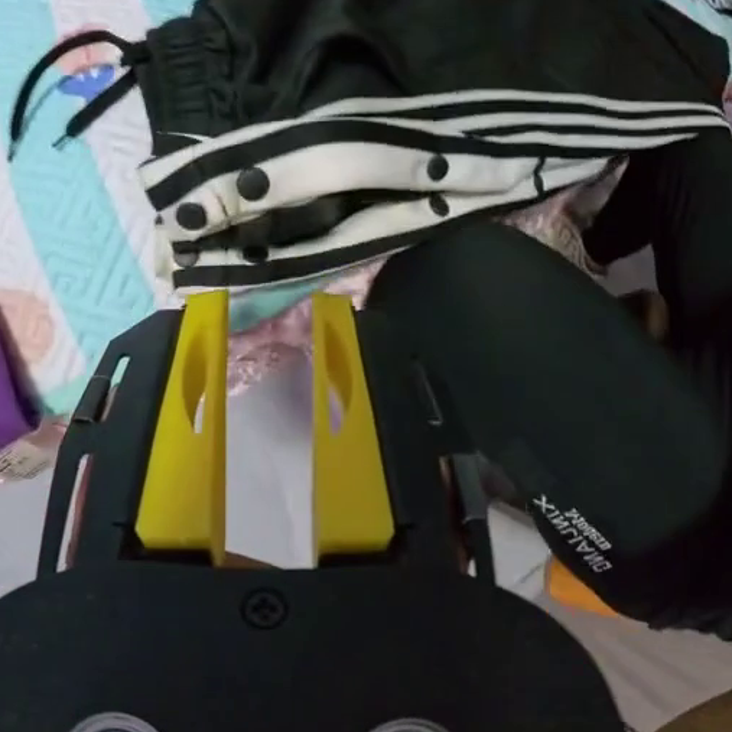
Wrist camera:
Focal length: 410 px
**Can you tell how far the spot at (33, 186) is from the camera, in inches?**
8.4

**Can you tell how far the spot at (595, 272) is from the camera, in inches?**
41.5

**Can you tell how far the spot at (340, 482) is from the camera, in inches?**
3.0

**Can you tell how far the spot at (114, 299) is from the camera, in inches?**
9.9

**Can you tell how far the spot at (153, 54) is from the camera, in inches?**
7.6

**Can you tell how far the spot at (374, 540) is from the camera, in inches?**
2.7

